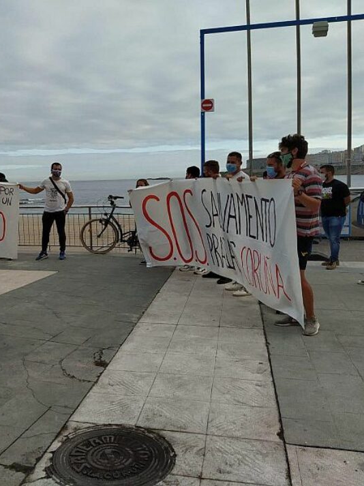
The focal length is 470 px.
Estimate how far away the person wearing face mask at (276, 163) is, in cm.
567.6
